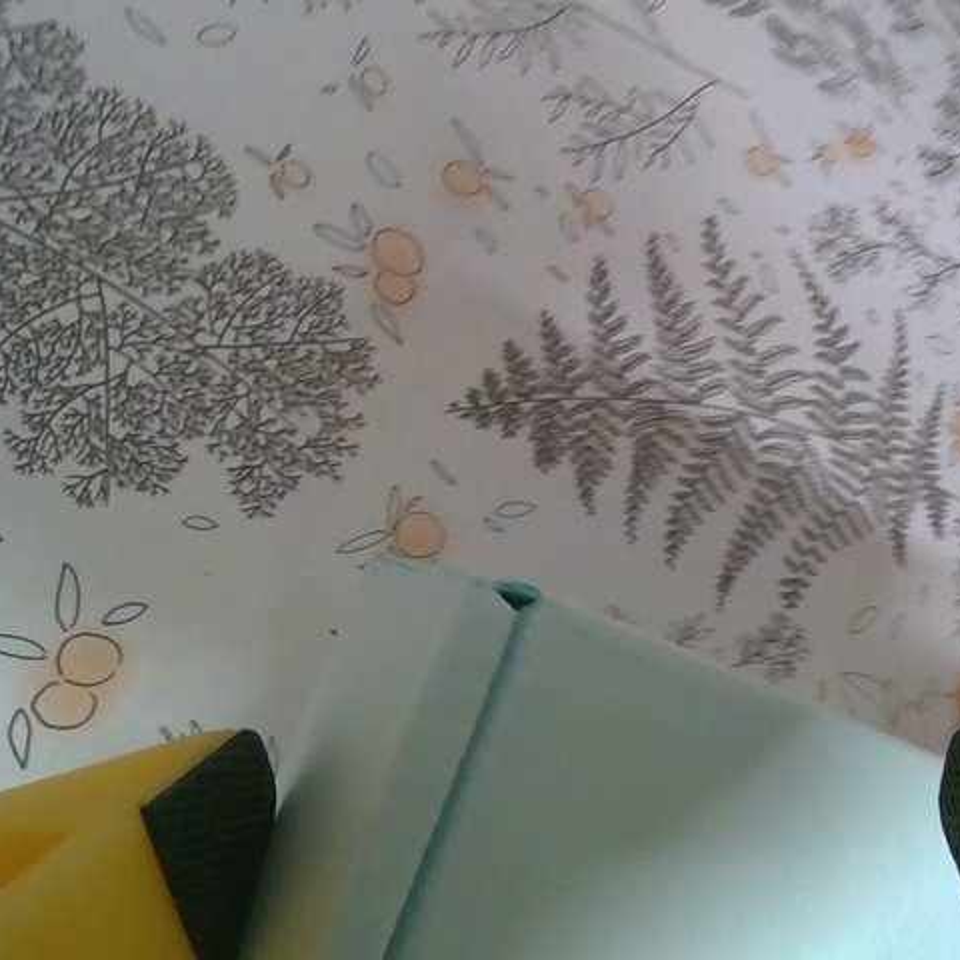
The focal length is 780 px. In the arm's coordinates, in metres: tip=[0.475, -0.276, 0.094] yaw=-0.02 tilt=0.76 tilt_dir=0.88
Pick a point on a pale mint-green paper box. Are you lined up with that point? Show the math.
Pale mint-green paper box: at (533, 781)
Spot straight below the gripper: (609, 766)
Offset right in the image ≈ -0.014 m
Offset up in the image ≈ 0.002 m
Image right, in the arm's axes = (cos(yaw), sin(yaw)) = (cos(-0.02), sin(-0.02)) = (1.000, -0.020)
Image up, in the arm's axes = (-sin(yaw), cos(yaw)) = (0.020, 1.000)
Move = offset right · image right + offset up · image up = -0.014 · (1.000, -0.020) + 0.002 · (0.020, 1.000) = (-0.014, 0.002) m
Target = tip + move = (0.475, -0.276) + (-0.014, 0.002) = (0.461, -0.274) m
Length of the move = √((-0.014)² + 0.002²) = 0.014 m
Lined up (within 0.02 m)? 0.014 < 0.02, so yes
